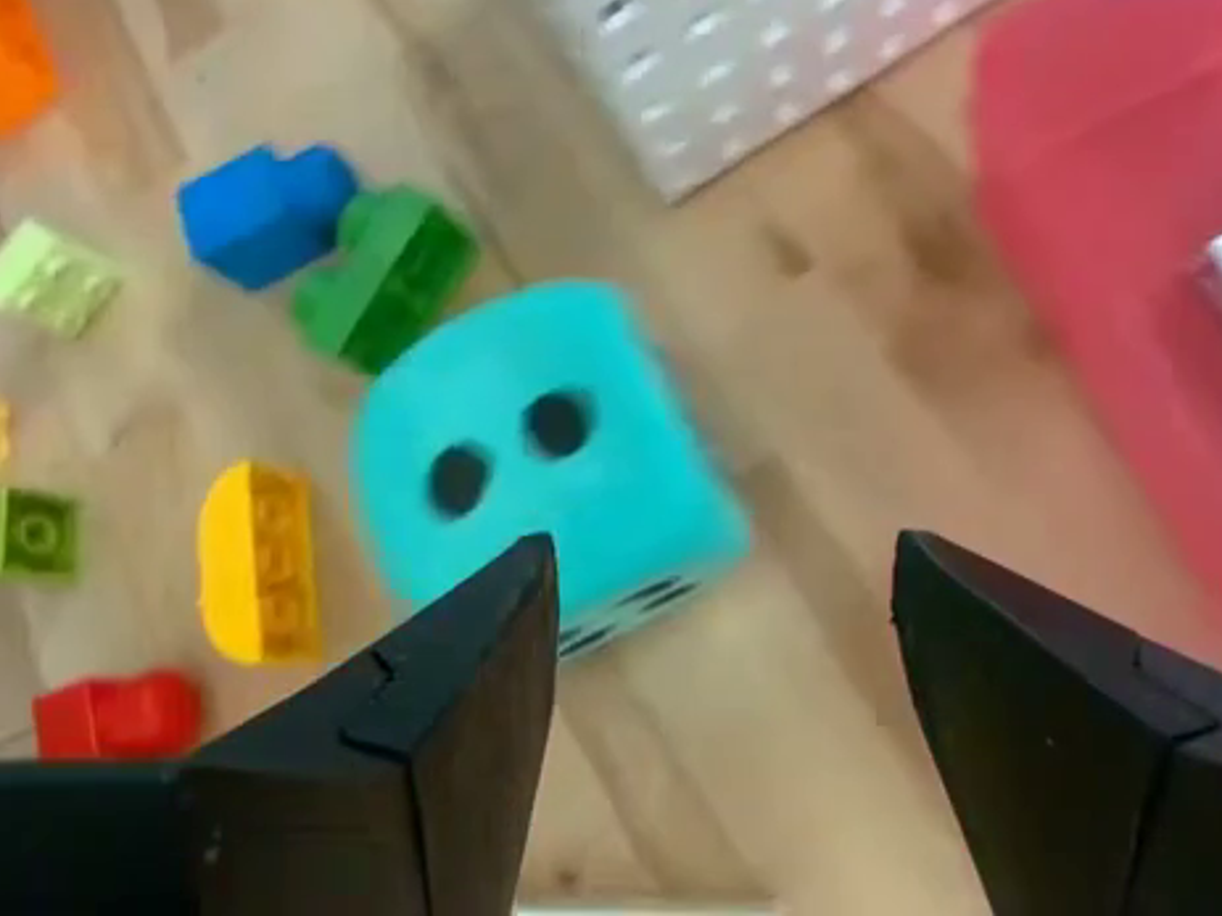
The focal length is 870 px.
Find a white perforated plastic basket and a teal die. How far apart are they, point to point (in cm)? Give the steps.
White perforated plastic basket: at (721, 48), depth ≈ 23.8 cm
Teal die: at (521, 428), depth ≈ 20.4 cm
Difference across the image ≈ 11.7 cm
Depth difference = 23.8 − 20.4 = 3.4 cm
Total distance = √(difference across the image² + depth difference²) = √(11.7² + 3.4²) = 12.2 cm
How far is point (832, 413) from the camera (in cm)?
26.9
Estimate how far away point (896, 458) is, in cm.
26.2
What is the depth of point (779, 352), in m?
0.277
